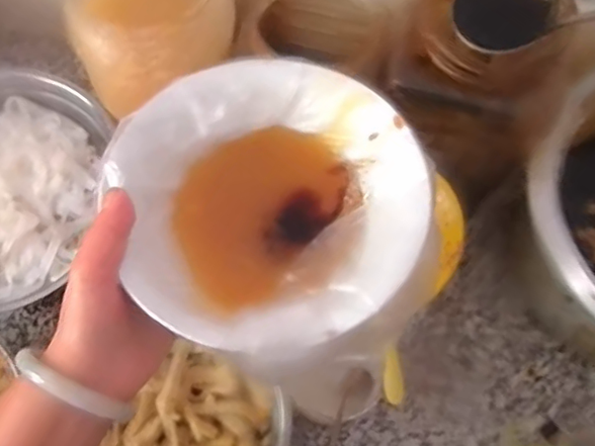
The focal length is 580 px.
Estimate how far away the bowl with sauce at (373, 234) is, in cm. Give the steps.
Edges: (100, 186), (433, 186)
Real span ≈ 20.7 cm
Span in the image = 433 − 100 = 333 px
Distance = focal length × real span ÷ span in the image = 580 × 20.7 ÷ 333 = 36.1 cm
